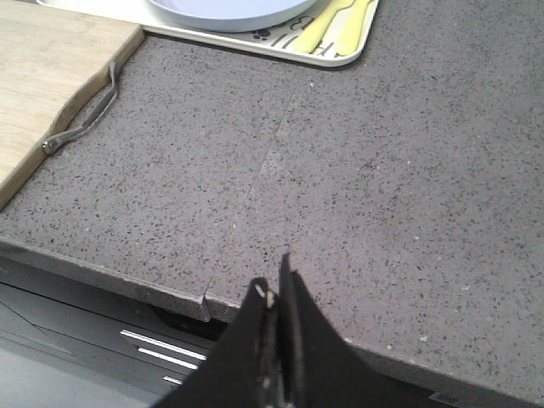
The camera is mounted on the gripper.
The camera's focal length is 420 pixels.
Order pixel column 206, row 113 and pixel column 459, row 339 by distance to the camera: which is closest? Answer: Pixel column 459, row 339
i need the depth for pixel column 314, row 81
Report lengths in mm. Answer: Approx. 406 millimeters
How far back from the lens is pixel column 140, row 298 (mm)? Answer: Approx. 304 millimeters
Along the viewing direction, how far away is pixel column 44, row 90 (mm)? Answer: Approx. 379 millimeters
